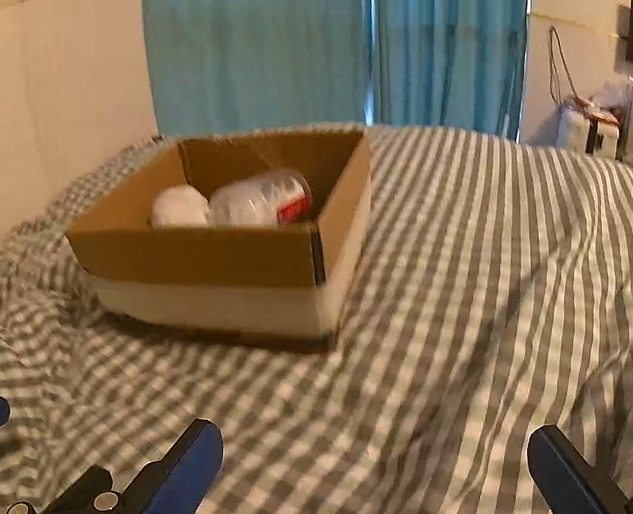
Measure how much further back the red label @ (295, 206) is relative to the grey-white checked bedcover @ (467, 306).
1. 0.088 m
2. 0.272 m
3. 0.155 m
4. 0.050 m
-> 1
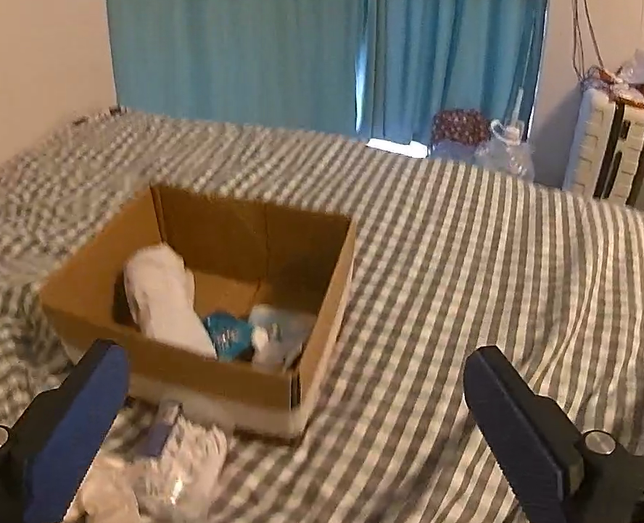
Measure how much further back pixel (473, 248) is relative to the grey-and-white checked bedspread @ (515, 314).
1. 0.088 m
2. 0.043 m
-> 1
